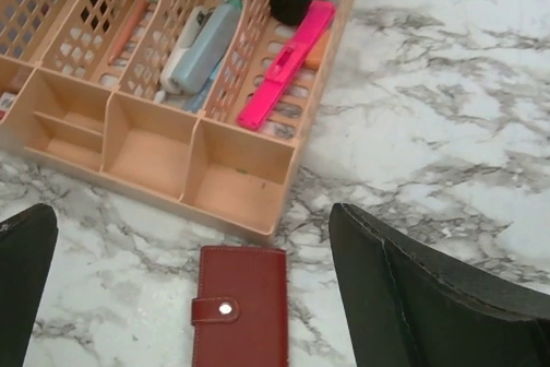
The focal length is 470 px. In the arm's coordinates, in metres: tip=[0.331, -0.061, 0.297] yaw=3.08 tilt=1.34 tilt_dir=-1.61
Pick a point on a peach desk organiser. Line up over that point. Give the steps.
Peach desk organiser: at (69, 45)
Spot straight below the gripper: (229, 323)
Error right in the image ≈ -0.161 m
Error up in the image ≈ 0.272 m
Image right, in the arm's axes = (cos(yaw), sin(yaw)) = (cos(3.08), sin(3.08)) = (-0.998, 0.062)
Image up, in the arm's axes = (-sin(yaw), cos(yaw)) = (-0.062, -0.998)
Move = error right * image right + error up * image up = -0.161 * (-0.998, 0.062) + 0.272 * (-0.062, -0.998) = (0.144, -0.281) m
Target = tip + move = (0.331, -0.061) + (0.144, -0.281) = (0.475, -0.342) m
Distance to move = sqrt(0.144^2 + (-0.281)^2) = 0.316 m
Lined up before the move (within 0.02 m)? 0.316 >= 0.02, so no
